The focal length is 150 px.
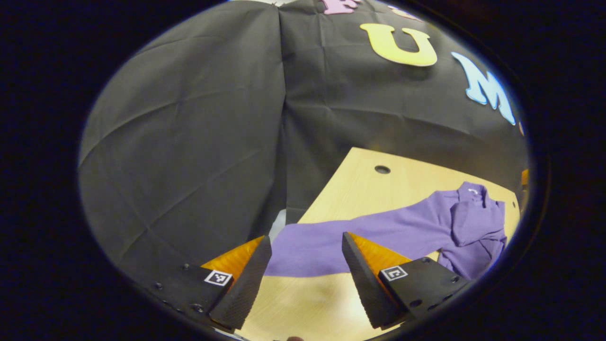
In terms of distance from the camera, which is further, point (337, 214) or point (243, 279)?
point (337, 214)

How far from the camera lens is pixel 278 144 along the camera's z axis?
905 mm

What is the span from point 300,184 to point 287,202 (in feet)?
0.92

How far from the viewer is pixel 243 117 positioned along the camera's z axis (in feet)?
2.12

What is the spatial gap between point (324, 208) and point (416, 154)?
511 millimetres

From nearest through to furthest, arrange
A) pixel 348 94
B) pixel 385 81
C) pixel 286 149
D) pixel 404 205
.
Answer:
1. pixel 404 205
2. pixel 385 81
3. pixel 348 94
4. pixel 286 149

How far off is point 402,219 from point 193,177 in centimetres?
71.5

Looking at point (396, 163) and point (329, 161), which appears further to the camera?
point (329, 161)

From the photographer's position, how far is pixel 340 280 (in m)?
0.17

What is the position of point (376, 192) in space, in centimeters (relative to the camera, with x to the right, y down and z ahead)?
(20.3, 5.8, 38.0)

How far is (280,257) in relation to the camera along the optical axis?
0.22 metres

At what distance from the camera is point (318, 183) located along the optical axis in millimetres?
960

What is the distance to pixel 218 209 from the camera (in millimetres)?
620

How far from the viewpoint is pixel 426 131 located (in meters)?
0.45

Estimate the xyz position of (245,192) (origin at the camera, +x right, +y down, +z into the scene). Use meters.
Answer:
(-0.304, 0.117, 0.753)

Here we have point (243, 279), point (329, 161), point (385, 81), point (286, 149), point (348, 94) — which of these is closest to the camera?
point (243, 279)

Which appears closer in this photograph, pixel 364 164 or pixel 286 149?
pixel 364 164

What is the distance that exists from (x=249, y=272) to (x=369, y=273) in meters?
0.08

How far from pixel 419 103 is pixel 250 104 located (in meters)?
0.78

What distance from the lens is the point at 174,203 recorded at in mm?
438

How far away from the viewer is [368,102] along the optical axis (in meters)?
0.56

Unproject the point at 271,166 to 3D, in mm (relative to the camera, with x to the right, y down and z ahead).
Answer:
(-185, -44, 889)

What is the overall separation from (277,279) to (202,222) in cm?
55.9
